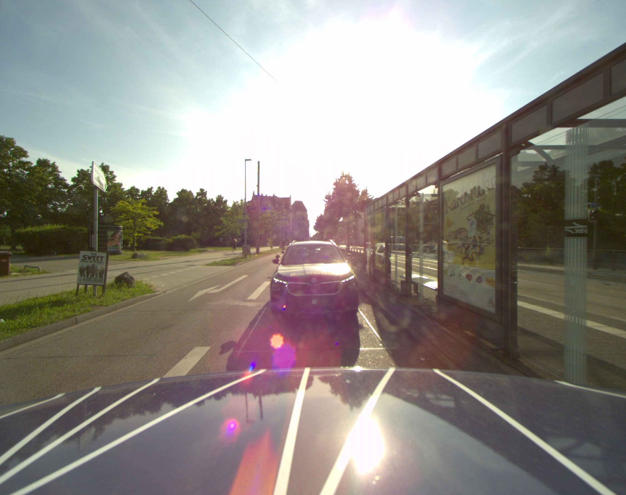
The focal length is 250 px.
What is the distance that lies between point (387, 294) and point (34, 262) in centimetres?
2272

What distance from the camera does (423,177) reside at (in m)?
5.35

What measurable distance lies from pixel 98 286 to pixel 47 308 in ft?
3.29

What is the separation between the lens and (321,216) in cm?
3467

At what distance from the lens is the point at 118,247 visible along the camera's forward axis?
2152 cm

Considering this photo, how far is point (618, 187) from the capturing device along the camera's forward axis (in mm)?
20528

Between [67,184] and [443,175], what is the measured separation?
53108 mm

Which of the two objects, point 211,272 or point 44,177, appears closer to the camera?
point 211,272

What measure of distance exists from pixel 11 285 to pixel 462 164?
13390 millimetres

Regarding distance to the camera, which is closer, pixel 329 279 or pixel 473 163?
pixel 473 163

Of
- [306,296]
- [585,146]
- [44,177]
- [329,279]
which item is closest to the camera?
[585,146]

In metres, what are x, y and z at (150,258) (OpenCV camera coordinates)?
(-13.42, 0.87, 20.35)

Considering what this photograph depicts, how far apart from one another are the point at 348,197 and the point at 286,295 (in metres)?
11.0

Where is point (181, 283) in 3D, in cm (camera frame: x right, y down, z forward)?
(-535, 144, 1003)

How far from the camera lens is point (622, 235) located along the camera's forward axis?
20.4 metres

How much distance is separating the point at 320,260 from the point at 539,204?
155ft

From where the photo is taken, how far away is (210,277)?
467 inches

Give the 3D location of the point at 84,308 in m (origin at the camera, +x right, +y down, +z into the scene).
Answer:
(-5.39, 1.43, 5.83)

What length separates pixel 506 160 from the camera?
2626 millimetres

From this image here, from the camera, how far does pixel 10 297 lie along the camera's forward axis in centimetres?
671

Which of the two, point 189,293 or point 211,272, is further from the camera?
point 211,272

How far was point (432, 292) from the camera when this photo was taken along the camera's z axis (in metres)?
4.94

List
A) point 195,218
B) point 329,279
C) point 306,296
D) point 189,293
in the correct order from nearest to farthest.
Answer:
point 306,296 < point 329,279 < point 189,293 < point 195,218
